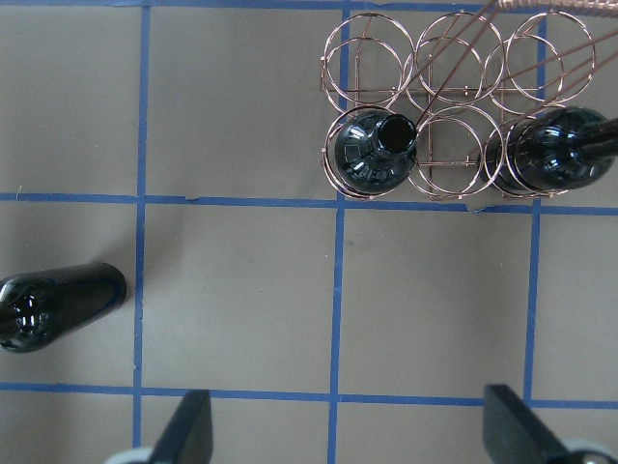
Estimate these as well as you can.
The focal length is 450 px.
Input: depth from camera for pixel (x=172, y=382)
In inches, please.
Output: 21.9
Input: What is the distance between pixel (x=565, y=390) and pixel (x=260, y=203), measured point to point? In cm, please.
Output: 44.1
